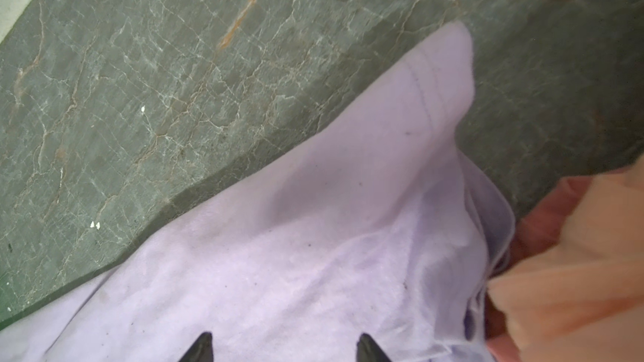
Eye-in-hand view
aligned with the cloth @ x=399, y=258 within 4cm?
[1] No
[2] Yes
1
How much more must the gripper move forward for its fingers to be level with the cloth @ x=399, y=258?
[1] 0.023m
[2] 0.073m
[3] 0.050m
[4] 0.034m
3
